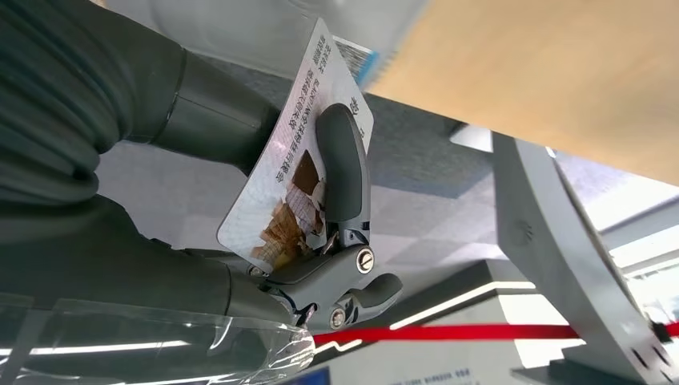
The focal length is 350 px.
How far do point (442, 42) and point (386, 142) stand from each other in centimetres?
131.9

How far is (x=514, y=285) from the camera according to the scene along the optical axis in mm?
3143

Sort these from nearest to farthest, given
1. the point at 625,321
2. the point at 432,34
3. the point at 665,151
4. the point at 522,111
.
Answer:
1. the point at 432,34
2. the point at 522,111
3. the point at 665,151
4. the point at 625,321

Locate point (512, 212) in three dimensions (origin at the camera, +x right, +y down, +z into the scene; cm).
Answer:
(61.4, 5.3, 120.8)

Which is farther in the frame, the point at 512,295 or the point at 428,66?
the point at 512,295

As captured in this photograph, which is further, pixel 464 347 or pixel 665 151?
pixel 464 347

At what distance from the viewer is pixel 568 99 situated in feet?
0.827

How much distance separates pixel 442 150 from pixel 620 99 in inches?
54.09

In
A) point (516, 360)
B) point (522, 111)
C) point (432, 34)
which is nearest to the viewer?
point (432, 34)

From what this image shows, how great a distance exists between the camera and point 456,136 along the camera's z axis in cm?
149.6

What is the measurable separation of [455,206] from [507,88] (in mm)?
1988

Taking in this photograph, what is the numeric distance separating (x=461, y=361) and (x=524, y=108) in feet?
11.625

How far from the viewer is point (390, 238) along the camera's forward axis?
2415 mm

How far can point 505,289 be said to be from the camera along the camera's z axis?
3.064 meters

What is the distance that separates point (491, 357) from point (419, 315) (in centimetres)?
91.7

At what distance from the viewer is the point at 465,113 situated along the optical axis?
25.0 cm

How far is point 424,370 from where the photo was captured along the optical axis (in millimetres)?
3584

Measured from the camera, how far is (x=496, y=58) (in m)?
0.212

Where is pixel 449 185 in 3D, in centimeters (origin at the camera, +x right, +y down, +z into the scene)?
(61.0, -6.3, 189.2)

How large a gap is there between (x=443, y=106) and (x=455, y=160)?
5.030 ft

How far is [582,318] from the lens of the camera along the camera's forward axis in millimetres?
962

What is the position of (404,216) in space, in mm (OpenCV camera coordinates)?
(410, 117, 2141)

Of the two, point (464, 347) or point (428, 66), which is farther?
point (464, 347)
